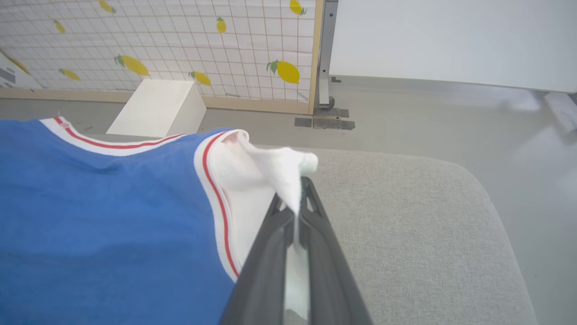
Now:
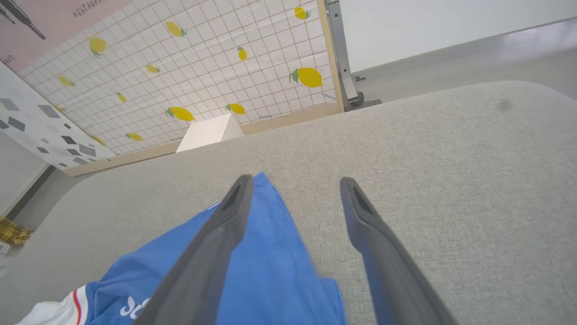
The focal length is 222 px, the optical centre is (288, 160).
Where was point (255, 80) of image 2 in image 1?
[229, 56]
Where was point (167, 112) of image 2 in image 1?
[116, 58]
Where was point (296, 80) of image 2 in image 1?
[274, 71]
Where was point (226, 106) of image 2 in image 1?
[190, 73]
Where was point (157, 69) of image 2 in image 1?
[113, 9]
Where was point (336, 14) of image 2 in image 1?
[331, 14]
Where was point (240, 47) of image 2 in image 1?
[220, 17]
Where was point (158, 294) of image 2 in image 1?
on the gripper
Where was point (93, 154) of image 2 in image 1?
[11, 80]
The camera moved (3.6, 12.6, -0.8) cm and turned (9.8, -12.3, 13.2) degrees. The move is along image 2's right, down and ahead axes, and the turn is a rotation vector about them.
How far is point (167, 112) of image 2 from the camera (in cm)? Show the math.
In image 1: (116, 58)
Lens distortion: too large to triangulate
Depth by eye ≈ 100.6 cm
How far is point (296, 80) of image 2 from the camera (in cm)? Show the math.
In image 1: (274, 71)
Lens distortion: small
Corrected for the turn = (274, 71) rotated by (-9.8, 12.3, -13.2) degrees = (306, 112)
Parallax in y = 112 - 80 = 32 px
Pixels from centre = 112 - 160 = -48 px
Depth = (focal length · move down - pixels from centre · move ahead) / parallax = (222 · 12.6 - (-48) · (-0.8)) / 32 = (2797.2 - 38.4) / 32 = 2758.8 / 32 = 86.2 cm
